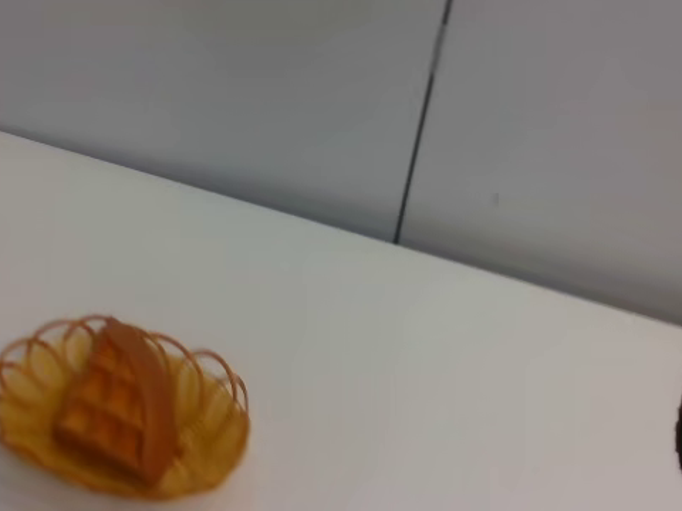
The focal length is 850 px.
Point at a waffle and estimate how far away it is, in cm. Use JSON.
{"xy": [115, 402], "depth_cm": 55.1}
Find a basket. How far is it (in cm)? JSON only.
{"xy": [213, 427], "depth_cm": 58.4}
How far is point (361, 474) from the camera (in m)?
0.600
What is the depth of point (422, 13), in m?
0.596
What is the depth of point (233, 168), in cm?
77.2
